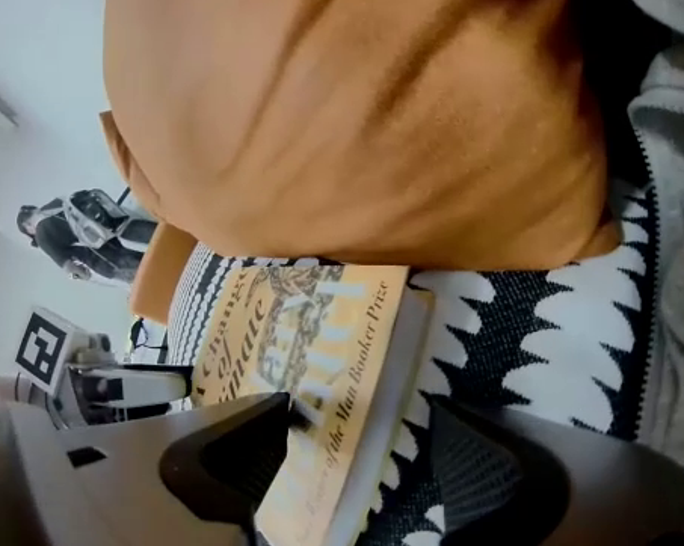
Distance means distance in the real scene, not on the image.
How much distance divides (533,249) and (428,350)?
67 mm

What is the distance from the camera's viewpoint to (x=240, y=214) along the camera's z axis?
17.1 centimetres

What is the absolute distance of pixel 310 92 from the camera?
0.07m

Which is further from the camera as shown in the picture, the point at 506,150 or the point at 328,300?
the point at 328,300

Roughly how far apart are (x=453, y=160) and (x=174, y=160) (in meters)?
0.20

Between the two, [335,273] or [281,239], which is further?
[281,239]

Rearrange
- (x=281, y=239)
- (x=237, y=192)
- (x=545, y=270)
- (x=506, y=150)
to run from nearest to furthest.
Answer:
(x=506, y=150) → (x=545, y=270) → (x=237, y=192) → (x=281, y=239)

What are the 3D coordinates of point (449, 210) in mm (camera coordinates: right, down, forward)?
(42, -25, 83)

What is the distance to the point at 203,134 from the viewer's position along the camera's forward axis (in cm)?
11.1

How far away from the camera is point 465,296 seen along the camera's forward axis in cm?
10.2

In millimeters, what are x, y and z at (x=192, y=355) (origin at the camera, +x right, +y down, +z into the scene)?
(-261, 138, 345)

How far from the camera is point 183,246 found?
808mm

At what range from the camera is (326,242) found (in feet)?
0.45

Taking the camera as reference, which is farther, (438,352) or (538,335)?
(438,352)

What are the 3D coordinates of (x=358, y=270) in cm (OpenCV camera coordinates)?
(0.9, -0.1, 12.0)

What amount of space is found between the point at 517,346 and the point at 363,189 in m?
0.10

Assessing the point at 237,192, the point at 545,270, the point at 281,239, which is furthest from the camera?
the point at 281,239

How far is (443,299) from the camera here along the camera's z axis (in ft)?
0.36

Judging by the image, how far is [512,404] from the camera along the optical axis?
69 mm

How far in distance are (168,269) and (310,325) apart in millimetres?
946

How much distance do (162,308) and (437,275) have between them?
3.418 ft

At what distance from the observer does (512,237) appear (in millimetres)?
80

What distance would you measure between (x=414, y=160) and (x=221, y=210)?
16.8cm
